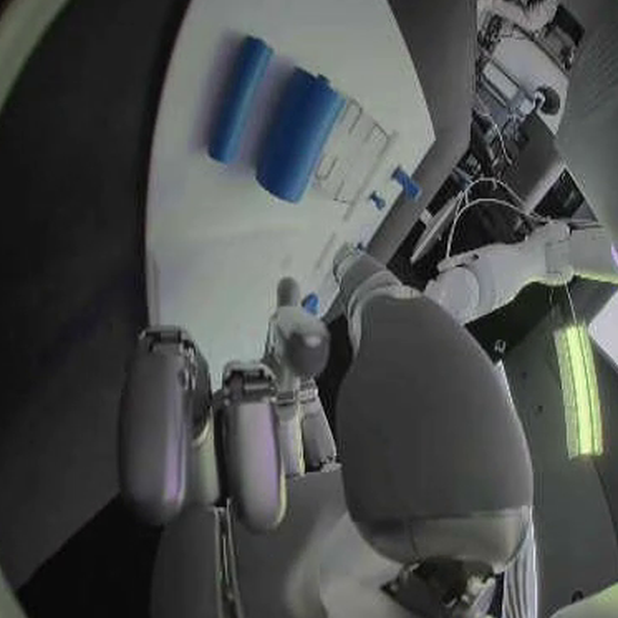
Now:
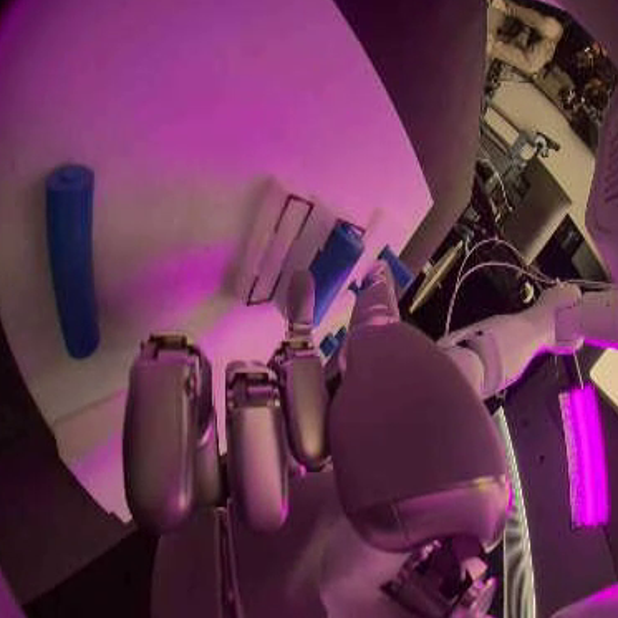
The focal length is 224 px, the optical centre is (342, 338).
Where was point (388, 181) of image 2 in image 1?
[403, 110]
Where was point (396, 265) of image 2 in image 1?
[409, 183]
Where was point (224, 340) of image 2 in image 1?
[287, 210]
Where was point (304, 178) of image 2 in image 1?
[354, 94]
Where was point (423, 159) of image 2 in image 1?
[428, 97]
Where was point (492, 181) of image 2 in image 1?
[492, 133]
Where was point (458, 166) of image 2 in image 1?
[456, 110]
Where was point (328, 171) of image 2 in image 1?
[368, 93]
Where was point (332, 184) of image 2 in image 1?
[368, 103]
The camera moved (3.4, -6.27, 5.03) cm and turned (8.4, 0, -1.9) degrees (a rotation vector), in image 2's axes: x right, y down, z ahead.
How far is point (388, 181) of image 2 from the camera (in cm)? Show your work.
In image 1: (403, 110)
Lens distortion: too large to triangulate
Depth by eye ≈ 16.8 cm
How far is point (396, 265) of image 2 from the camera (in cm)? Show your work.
In image 1: (409, 183)
Lens distortion: too large to triangulate
Depth by eye ≈ 23.7 cm
